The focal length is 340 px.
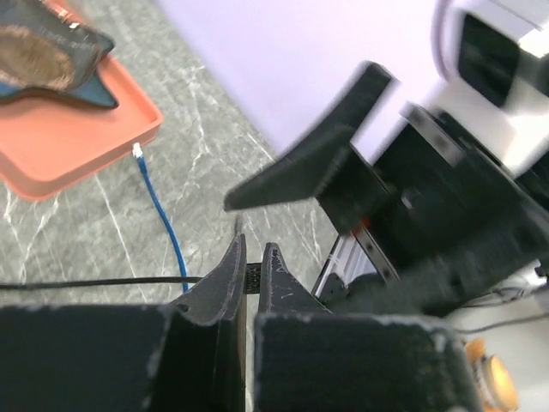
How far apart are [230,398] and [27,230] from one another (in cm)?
38.3

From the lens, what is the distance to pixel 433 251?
0.184m

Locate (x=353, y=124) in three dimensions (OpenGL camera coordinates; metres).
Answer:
(0.047, 0.049, -0.197)

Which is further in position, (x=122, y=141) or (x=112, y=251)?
(x=122, y=141)

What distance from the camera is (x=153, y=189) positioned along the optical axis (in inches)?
19.15

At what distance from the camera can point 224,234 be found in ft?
1.784

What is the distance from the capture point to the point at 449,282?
0.494 ft

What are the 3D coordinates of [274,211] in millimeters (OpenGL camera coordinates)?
(3, -7, -661)

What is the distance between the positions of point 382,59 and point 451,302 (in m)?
0.596

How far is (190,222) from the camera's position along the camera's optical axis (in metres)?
0.509

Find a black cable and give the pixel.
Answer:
(86, 281)

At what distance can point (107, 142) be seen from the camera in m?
0.458

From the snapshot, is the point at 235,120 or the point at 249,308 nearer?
the point at 249,308

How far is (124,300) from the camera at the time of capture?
39.2 centimetres

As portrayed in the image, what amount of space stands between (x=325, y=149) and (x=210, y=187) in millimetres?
394

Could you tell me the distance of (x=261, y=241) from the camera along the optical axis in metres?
0.594

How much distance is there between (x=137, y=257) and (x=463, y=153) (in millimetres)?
385

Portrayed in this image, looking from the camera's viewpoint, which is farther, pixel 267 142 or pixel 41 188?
pixel 267 142
